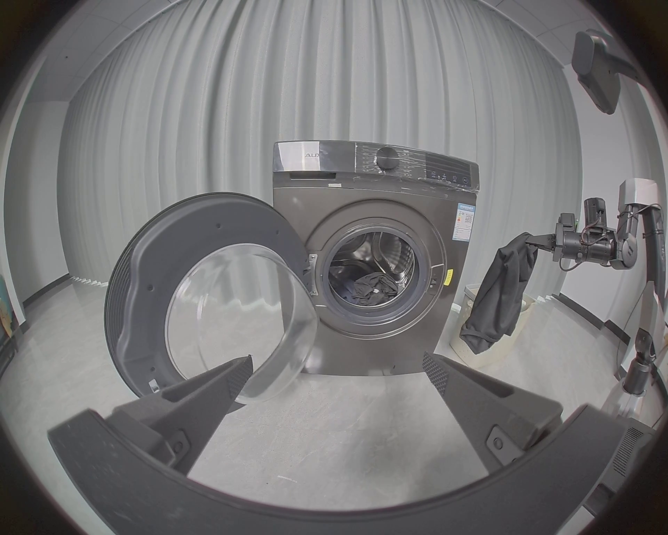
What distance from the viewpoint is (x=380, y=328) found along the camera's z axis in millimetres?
596

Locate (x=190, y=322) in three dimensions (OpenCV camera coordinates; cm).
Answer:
(-20.6, 7.9, 21.3)

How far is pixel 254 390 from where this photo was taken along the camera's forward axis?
30.8 cm

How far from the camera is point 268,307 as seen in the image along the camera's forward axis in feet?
1.245

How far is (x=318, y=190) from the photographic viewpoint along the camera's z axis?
1.465 ft

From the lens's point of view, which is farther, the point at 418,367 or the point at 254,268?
the point at 418,367

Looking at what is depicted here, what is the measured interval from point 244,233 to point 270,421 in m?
0.634

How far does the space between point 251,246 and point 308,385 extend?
0.626 meters

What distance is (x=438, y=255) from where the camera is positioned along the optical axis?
1.662 feet

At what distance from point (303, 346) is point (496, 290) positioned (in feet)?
1.598

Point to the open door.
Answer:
(209,293)

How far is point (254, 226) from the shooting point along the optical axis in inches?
11.95

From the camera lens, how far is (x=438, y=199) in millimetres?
440

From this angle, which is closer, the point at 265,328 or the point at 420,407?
the point at 265,328

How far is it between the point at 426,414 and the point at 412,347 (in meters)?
0.273

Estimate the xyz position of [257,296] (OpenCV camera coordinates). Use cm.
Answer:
(-15.5, 5.9, 34.9)

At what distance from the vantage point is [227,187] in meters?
0.902

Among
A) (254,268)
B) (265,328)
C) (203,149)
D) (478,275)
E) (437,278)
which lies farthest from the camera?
(478,275)
